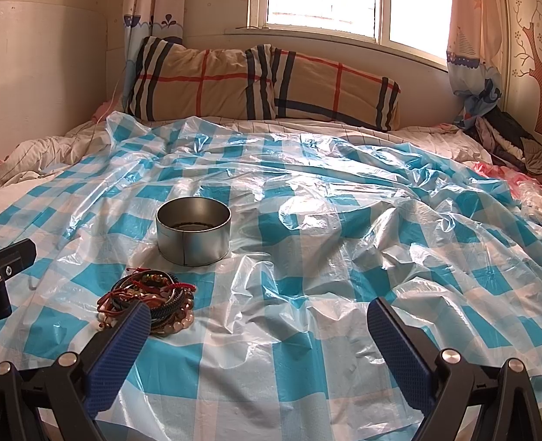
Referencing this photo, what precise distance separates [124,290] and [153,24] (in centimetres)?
123.6

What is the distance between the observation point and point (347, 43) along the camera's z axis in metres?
1.029

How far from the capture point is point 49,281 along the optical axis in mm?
206

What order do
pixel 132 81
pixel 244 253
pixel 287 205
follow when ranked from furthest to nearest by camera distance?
pixel 132 81 > pixel 287 205 > pixel 244 253

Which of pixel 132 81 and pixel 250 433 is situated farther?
pixel 132 81

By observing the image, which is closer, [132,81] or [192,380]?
[192,380]

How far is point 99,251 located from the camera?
0.993ft

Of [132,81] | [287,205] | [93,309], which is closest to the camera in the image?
[93,309]

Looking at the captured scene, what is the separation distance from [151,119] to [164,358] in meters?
1.065

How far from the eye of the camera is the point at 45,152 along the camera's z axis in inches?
22.99

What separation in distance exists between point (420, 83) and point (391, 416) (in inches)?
55.71

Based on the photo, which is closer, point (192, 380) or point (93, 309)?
point (192, 380)

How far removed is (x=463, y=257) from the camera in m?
0.325

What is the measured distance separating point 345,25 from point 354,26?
4.7 centimetres

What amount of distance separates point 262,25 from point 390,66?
26.38 inches

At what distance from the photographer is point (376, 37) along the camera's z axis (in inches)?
44.06

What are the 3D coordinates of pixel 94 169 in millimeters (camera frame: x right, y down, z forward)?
(-440, -133, 557)

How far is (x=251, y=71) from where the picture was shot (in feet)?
3.184

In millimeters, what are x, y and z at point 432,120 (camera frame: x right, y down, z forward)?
(844, -522, 1133)

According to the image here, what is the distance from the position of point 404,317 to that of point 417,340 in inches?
7.52

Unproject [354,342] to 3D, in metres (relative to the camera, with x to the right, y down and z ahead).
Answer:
(0.073, 0.104, 0.206)

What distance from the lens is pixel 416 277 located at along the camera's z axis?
0.277 metres

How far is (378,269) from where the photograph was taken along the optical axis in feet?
0.995
